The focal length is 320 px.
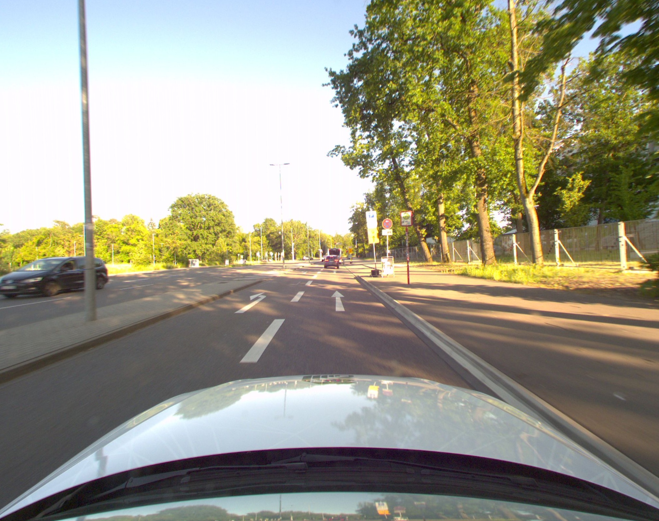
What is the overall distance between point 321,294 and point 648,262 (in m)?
8.72

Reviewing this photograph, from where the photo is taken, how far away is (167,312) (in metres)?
8.04

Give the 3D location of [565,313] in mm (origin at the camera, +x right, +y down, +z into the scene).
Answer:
(4531, 1012, 6205)

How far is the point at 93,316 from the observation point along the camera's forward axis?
7033mm

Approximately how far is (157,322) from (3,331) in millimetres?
2583

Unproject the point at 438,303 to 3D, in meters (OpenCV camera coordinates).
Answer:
(2.81, 1.08, 8.25)

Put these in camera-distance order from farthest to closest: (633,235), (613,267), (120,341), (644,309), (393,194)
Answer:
(393,194)
(613,267)
(633,235)
(644,309)
(120,341)

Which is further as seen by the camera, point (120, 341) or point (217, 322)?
point (217, 322)

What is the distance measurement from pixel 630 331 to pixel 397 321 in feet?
12.1

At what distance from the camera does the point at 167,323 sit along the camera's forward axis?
713cm

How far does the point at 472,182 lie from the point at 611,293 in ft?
32.2

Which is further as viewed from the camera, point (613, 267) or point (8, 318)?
point (613, 267)

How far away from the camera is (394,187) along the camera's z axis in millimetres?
30672

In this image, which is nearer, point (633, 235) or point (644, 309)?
point (644, 309)

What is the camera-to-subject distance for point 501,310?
6.78 m

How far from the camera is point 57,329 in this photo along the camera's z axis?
6053 mm

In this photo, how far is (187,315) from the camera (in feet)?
26.3

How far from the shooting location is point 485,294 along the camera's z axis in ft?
30.3

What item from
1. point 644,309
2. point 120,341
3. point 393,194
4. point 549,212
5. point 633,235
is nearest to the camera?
point 120,341

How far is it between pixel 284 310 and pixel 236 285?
705 cm

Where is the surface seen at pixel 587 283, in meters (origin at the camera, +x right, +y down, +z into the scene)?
(7.81, 0.69, 9.77)

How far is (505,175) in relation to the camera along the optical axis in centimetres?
1733

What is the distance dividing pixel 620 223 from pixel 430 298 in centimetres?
917
